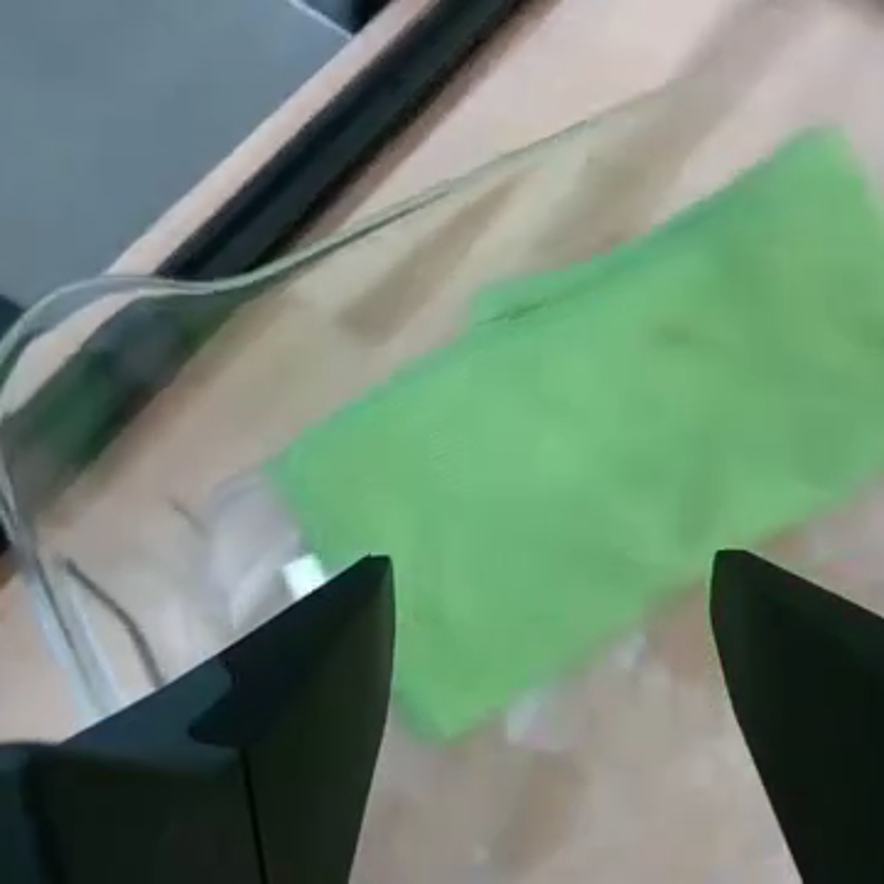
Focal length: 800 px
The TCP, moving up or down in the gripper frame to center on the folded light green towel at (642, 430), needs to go 1 in down.
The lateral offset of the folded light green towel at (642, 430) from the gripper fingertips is 2 in to the right.
